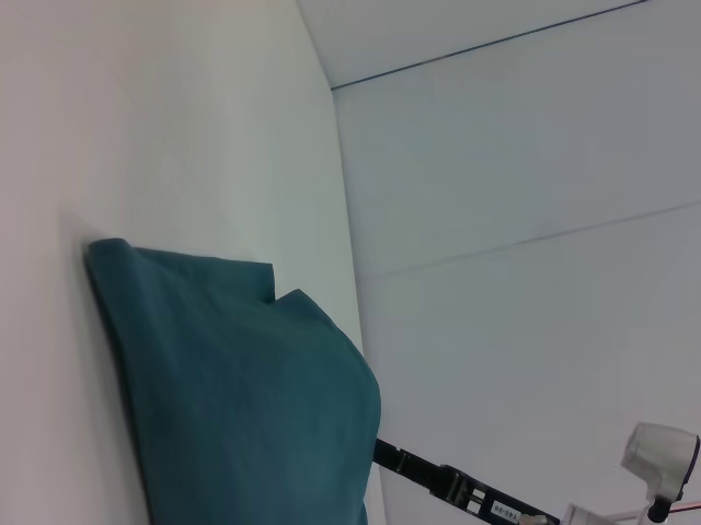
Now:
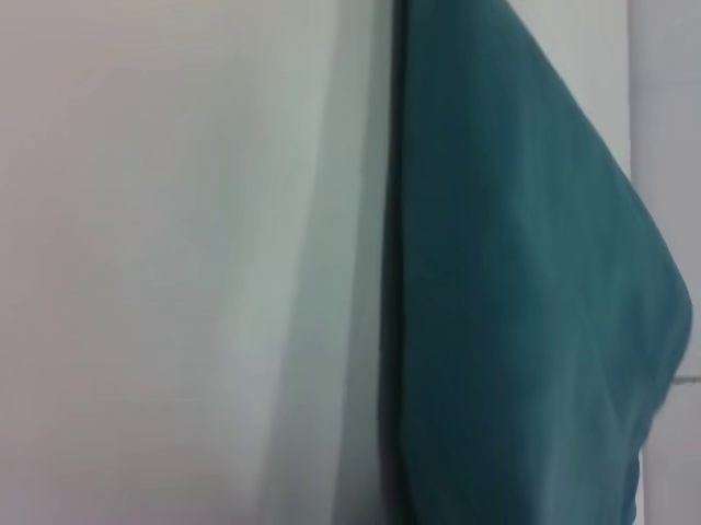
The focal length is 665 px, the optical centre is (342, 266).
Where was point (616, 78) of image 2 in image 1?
[337, 276]
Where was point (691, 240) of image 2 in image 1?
[417, 411]
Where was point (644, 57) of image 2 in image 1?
[364, 253]
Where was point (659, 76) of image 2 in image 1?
[378, 269]
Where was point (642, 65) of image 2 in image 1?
[363, 259]
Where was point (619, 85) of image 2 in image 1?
[341, 282]
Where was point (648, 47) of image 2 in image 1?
[367, 245]
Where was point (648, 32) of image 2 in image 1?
[366, 232]
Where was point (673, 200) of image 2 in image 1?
[399, 376]
